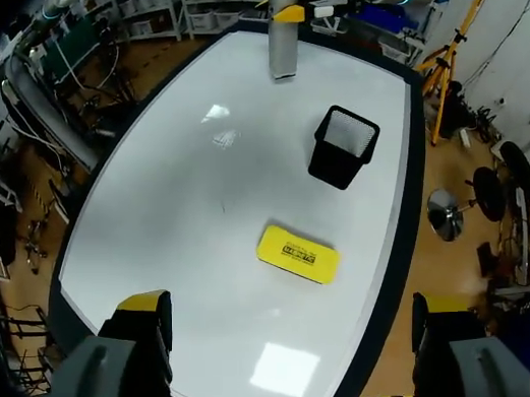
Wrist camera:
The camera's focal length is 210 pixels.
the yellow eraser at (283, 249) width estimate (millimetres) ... 48
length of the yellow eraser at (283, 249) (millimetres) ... 107
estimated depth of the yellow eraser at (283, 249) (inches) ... 11.1
